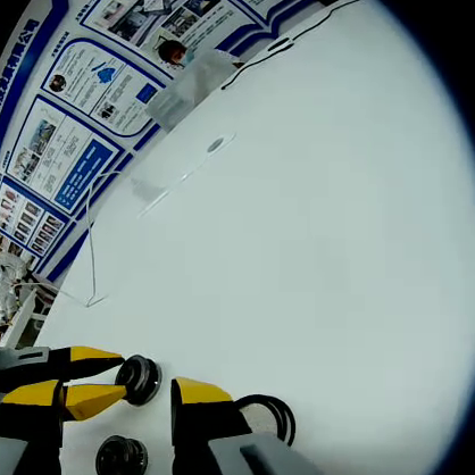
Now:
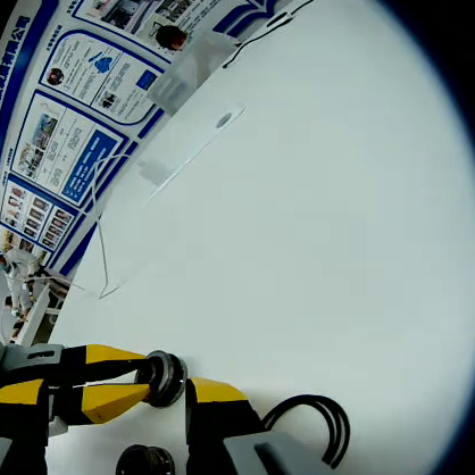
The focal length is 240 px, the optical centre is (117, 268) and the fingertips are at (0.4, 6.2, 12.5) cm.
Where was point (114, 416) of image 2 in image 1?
[95, 413]
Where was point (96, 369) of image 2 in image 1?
[78, 368]
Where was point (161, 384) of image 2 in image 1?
[138, 385]
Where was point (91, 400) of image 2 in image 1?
[74, 397]
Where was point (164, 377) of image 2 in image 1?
[140, 379]
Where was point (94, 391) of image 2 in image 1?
[78, 390]
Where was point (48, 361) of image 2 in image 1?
[37, 361]
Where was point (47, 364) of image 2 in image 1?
[36, 363]
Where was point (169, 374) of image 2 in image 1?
[145, 376]
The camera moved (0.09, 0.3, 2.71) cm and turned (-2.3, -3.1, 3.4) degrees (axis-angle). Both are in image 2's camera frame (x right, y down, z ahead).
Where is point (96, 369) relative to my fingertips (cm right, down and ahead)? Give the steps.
In image 1: (78, 368)
Lens distortion: too large to triangulate
Depth by eye ~ 17.2 cm
Right of the camera ~ -1.6 cm
Down from the camera ~ 7.7 cm
From the fingertips = (right, down, depth) - fingertips = (-1.6, 7.7, 17.2) - (0.4, 6.2, 12.5) = (-2.0, 1.5, 4.7) cm
If I closed now, would that point be between the fingertips? no
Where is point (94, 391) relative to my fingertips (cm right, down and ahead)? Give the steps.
In image 1: (78, 390)
Lens distortion: too large to triangulate
Depth by eye ~ 14.9 cm
Right of the camera ~ -1.5 cm
Down from the camera ~ 8.4 cm
From the fingertips = (right, down, depth) - fingertips = (-1.5, 8.4, 14.9) - (0.4, 6.2, 12.5) = (-1.9, 2.2, 2.4) cm
If I closed now, would that point be between the fingertips? no
